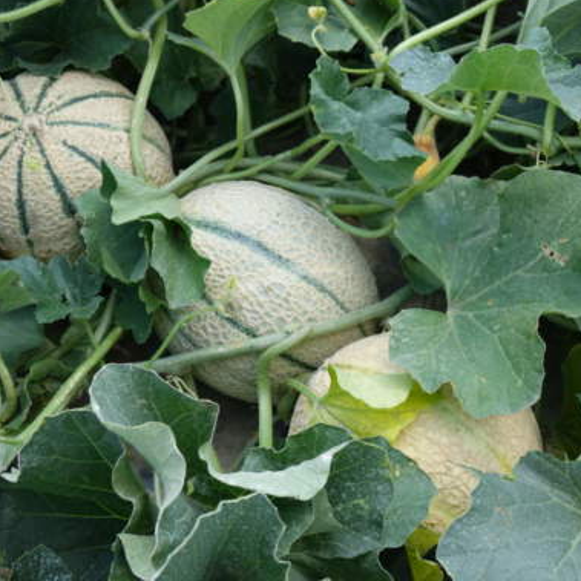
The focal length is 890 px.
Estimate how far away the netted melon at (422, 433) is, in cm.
63.0
